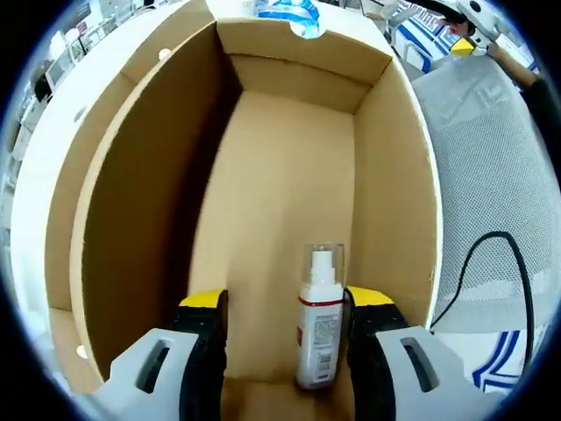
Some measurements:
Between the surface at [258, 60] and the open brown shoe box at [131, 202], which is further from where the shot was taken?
The surface at [258, 60]

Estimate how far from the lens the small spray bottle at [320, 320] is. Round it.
0.09m

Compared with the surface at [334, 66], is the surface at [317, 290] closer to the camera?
Yes

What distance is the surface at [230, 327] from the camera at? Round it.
0.12m

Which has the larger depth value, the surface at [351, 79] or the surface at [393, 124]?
The surface at [351, 79]

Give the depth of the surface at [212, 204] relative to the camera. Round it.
0.14m

